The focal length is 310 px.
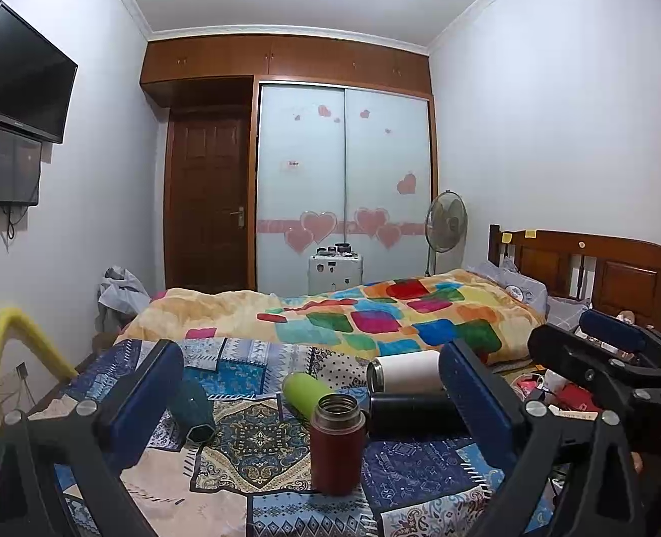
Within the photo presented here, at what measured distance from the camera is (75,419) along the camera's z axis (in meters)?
0.055

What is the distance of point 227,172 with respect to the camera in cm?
272.0

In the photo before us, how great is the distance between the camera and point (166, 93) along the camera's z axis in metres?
2.167

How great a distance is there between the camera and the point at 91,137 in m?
1.336

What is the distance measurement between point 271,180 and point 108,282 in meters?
1.395

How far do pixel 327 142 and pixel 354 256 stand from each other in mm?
939

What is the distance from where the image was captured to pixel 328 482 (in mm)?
290

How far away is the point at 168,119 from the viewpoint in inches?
99.41

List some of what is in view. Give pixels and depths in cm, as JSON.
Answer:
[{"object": "teal cup", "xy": [195, 407], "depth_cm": 38.9}, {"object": "white cup", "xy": [405, 371], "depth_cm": 50.5}, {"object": "black cup", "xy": [412, 415], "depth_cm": 40.8}, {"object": "dark red cup", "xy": [337, 442], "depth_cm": 28.2}, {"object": "green cup", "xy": [306, 390], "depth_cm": 46.9}, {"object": "colourful quilt", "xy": [362, 317], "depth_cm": 106.0}]

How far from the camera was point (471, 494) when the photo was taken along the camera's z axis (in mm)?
272

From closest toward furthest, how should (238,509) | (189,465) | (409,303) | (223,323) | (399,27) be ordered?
(238,509) < (189,465) < (223,323) < (409,303) < (399,27)

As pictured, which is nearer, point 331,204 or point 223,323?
point 223,323

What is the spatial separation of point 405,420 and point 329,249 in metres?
1.846

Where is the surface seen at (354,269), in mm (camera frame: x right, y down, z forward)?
(159, 7, 2084)

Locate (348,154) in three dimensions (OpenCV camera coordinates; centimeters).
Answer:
(14.7, -89.9, 234.2)

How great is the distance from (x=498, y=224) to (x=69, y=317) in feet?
8.477

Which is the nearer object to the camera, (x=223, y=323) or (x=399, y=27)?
(x=223, y=323)

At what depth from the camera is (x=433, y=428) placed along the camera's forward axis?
0.410 meters
